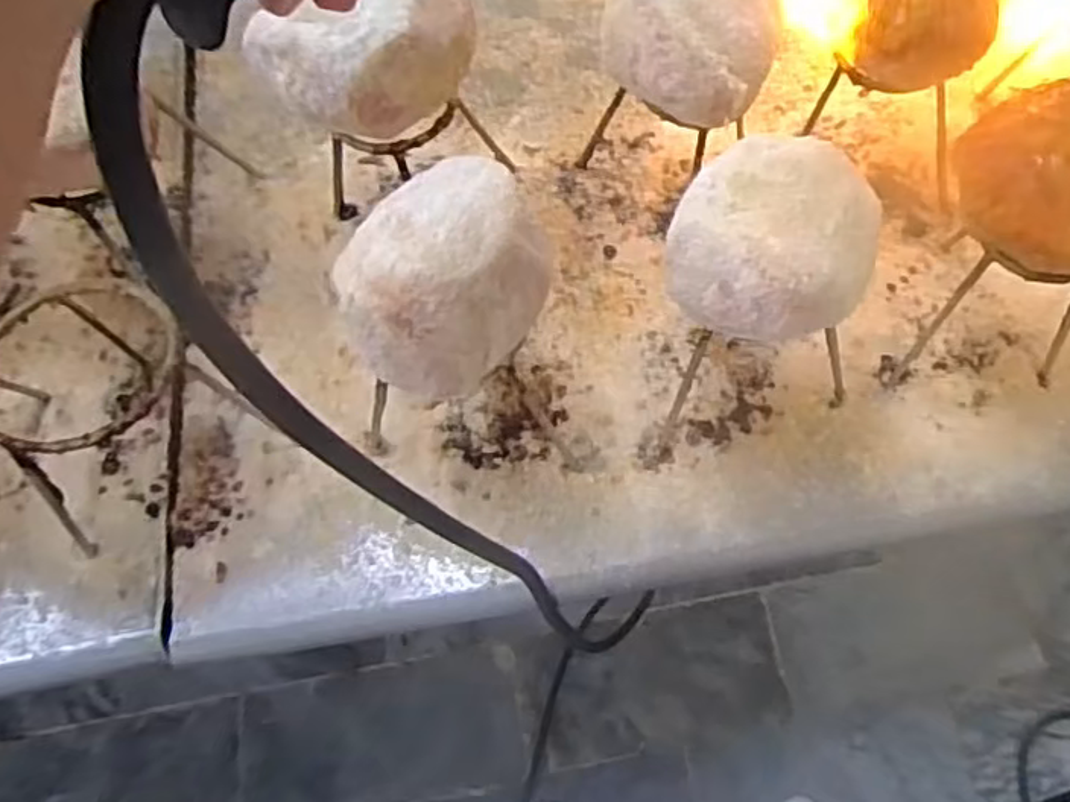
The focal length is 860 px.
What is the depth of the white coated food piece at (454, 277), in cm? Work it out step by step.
Endpoints: (350, 343), (535, 212)
Actual size ≈ 12.9 cm
Size in pixels = sqrt((535 - 350)^2 + (343 - 212)^2) = 227 px
Distance = focal length * actual size / size in pixels = 860 * 12.9 / 227 = 48.9 cm
